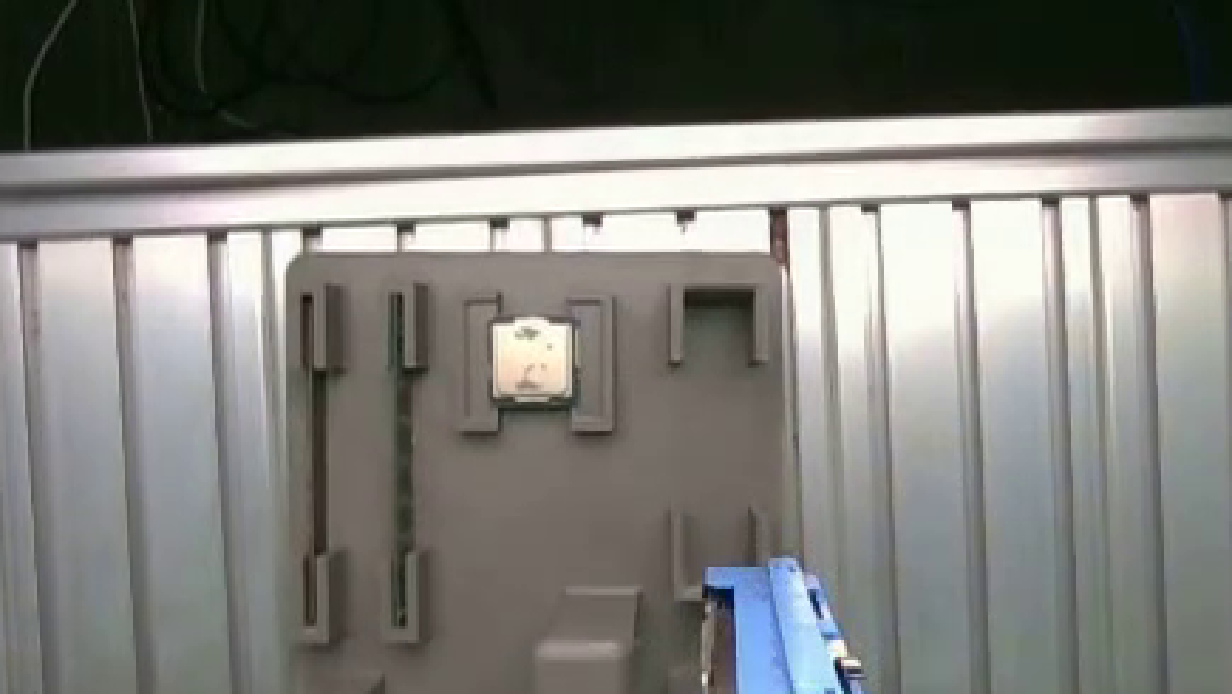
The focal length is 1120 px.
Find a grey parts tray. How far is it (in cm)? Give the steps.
Position in the image: (539, 434)
Edge pixels: (292, 516), (782, 506)
Apparent size = sqrt((782 - 292)^2 + (516 - 506)^2) = 490 px
Real size ≈ 20.3 cm
Depth = focal length * real size / apparent size = 1120 * 20.3 / 490 = 46.4 cm
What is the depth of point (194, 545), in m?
0.477
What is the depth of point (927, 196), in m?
0.490
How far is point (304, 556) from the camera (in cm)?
45.1
